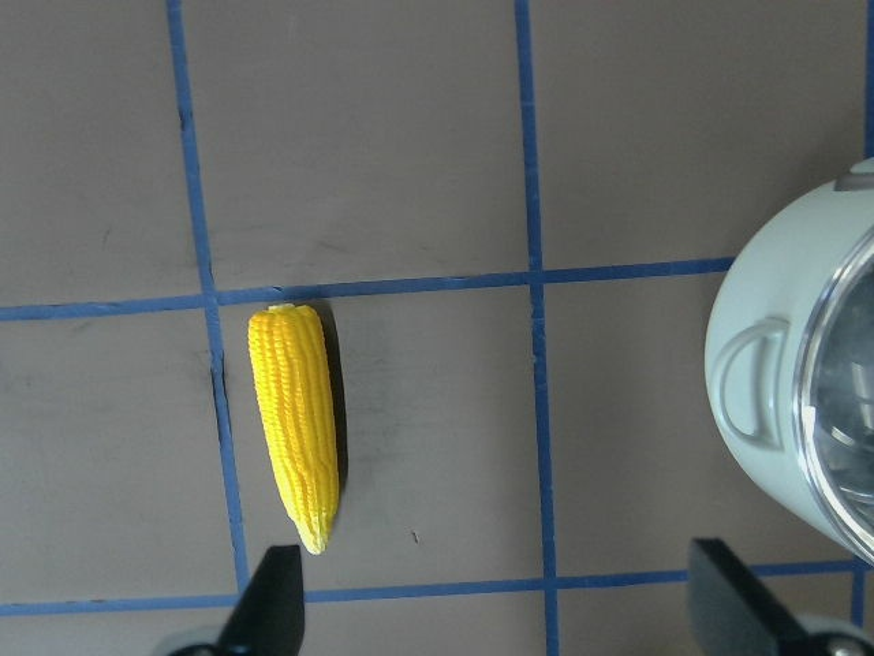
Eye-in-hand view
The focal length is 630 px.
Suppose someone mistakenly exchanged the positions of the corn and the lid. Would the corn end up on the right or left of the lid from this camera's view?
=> right
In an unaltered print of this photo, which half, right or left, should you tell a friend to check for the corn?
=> left
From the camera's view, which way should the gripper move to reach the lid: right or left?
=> right
